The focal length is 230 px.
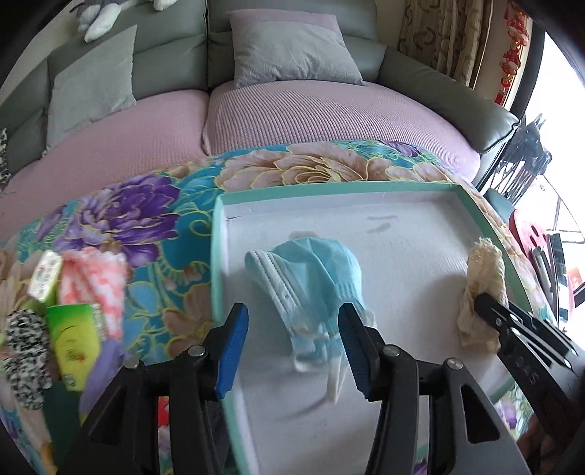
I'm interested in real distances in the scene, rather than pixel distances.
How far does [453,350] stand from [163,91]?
91.8 cm

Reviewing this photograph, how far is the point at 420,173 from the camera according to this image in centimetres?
26.7

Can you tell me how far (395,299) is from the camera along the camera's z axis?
16.1 cm

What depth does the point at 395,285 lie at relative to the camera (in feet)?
0.552

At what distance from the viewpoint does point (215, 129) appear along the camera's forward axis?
0.359 metres

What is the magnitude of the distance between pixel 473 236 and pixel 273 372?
0.842ft

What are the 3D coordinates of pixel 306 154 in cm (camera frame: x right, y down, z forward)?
(2.0, -12.6, 27.2)

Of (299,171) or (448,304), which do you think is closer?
(448,304)

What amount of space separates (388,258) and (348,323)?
10.5 centimetres

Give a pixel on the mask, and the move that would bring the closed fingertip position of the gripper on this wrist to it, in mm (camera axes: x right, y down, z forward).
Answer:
[311, 278], offset (12, -19, 3)

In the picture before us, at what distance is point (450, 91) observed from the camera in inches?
19.10

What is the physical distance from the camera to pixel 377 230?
0.199 metres

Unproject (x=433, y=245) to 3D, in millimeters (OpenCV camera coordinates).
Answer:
(142, -6, 193)

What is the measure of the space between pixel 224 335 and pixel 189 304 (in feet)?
0.272

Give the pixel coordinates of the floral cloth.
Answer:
[146,227]

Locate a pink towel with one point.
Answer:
(95,281)

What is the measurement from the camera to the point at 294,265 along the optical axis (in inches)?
5.41

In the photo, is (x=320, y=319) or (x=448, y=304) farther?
(x=448, y=304)

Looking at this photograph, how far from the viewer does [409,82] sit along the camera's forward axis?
0.592m

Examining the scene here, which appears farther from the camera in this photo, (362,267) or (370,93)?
(370,93)
